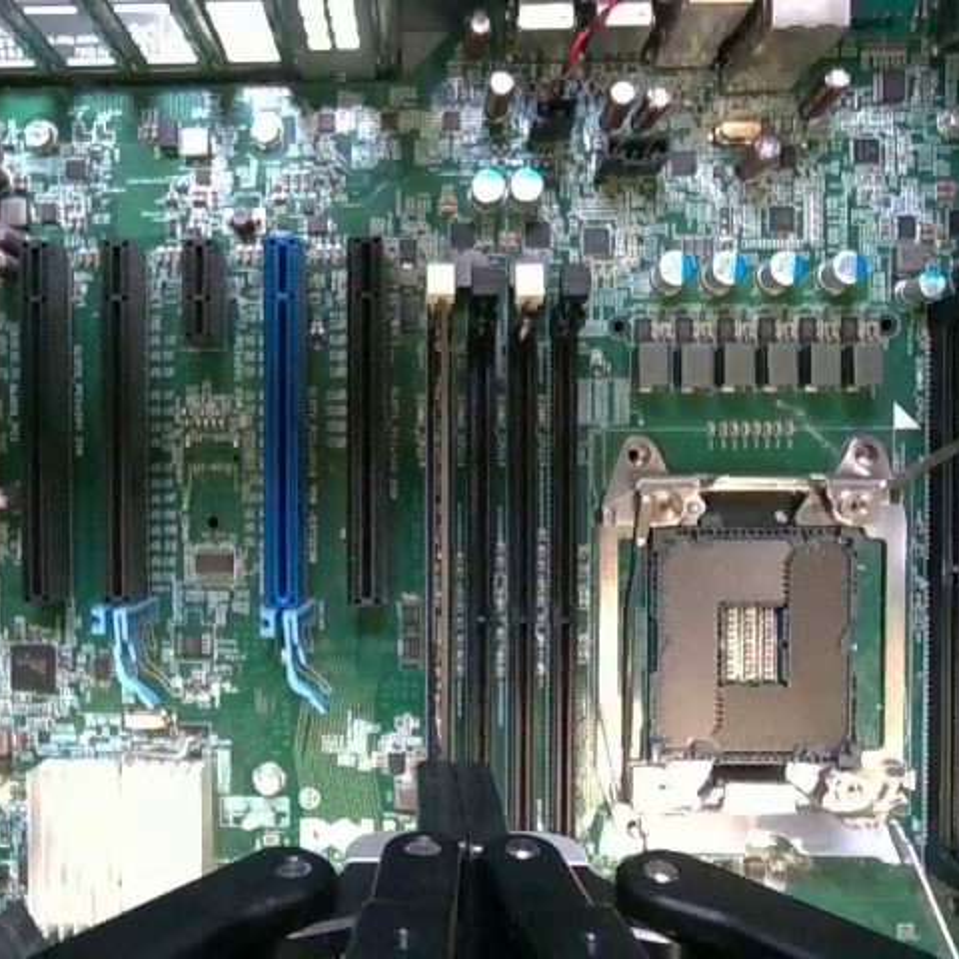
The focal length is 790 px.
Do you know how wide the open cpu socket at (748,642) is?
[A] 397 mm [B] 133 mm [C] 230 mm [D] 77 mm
D
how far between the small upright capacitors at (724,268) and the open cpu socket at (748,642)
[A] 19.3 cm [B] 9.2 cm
B
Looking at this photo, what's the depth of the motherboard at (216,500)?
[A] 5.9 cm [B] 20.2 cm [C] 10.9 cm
B
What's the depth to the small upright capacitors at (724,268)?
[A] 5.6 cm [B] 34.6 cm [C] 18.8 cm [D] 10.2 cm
C
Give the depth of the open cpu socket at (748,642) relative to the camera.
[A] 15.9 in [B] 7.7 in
B
